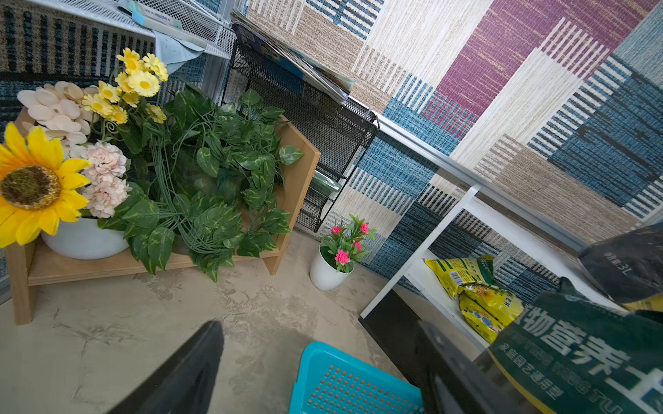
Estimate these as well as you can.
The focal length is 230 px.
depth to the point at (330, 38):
566 mm
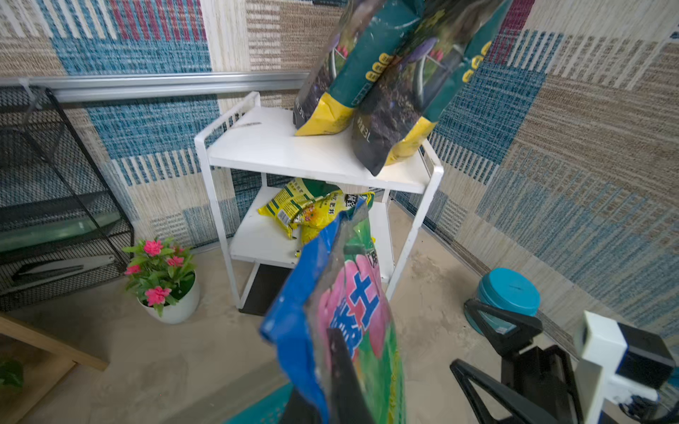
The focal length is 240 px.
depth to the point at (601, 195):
439 mm
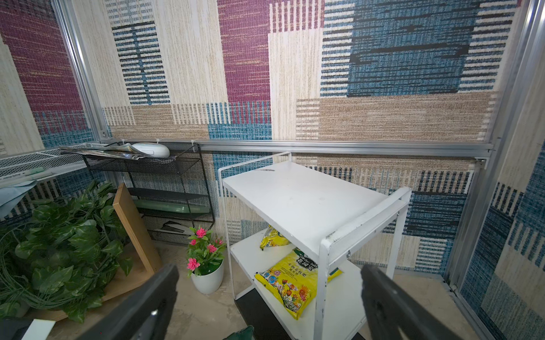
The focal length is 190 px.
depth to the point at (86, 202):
527 mm
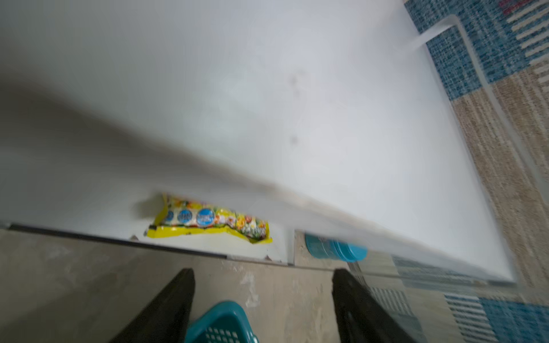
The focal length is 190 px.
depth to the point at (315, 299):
464 mm
